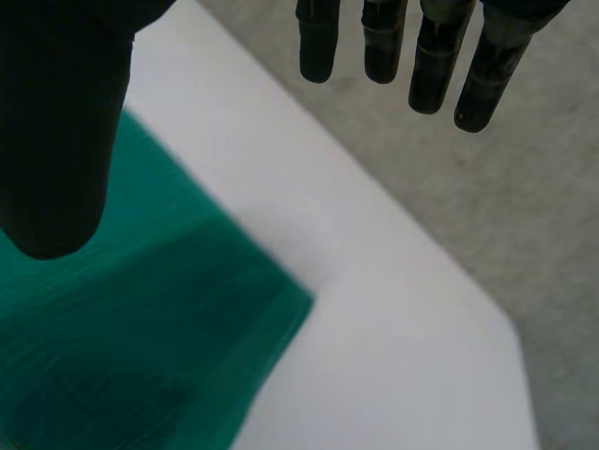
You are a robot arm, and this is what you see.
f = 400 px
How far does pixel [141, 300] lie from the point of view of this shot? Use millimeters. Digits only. 220
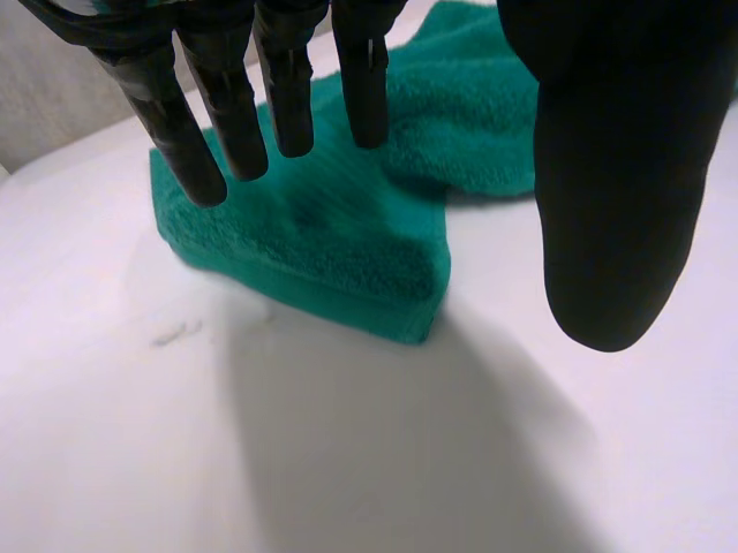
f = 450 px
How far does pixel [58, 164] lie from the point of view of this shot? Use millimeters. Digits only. 577
